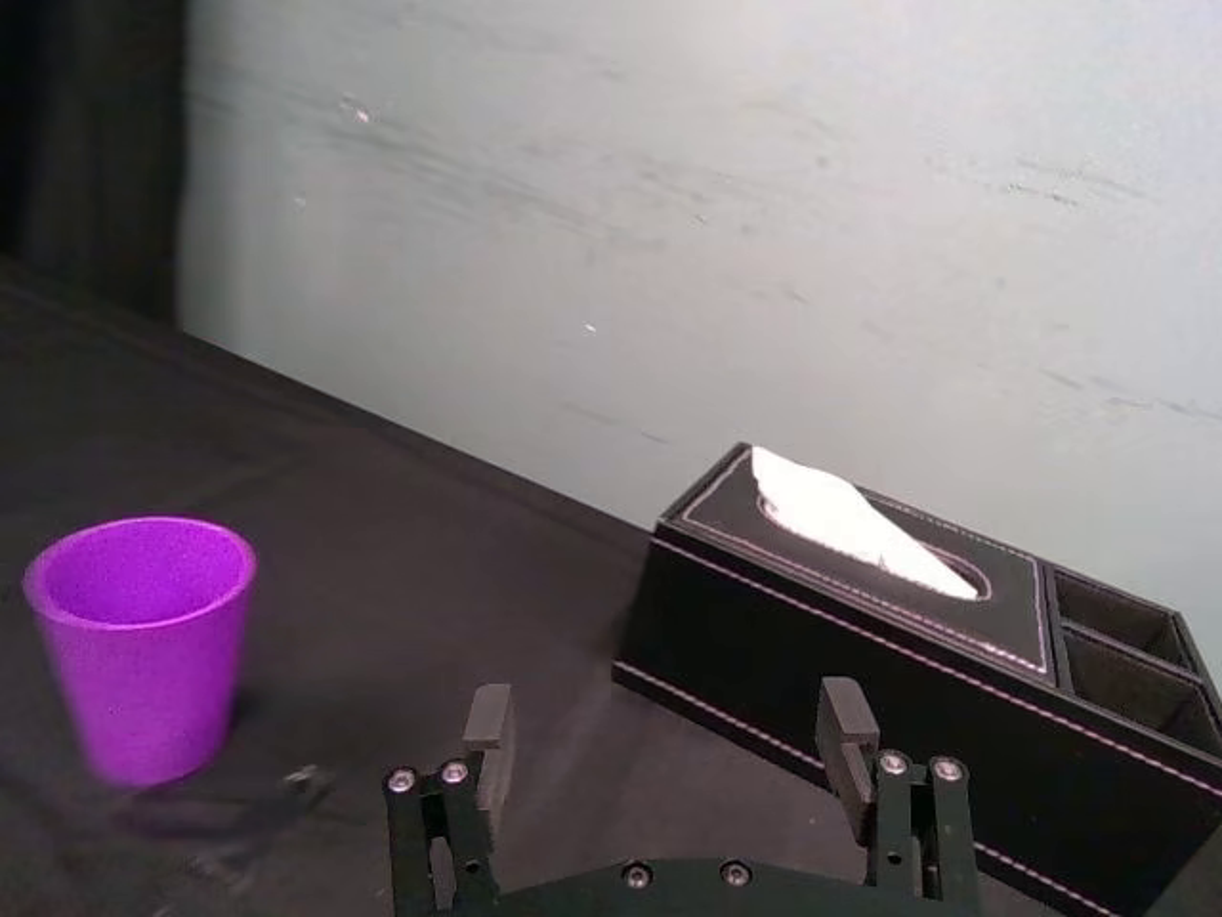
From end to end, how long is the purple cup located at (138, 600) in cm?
Around 9.4 centimetres.

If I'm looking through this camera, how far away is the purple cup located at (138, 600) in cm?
Around 27.9 centimetres.

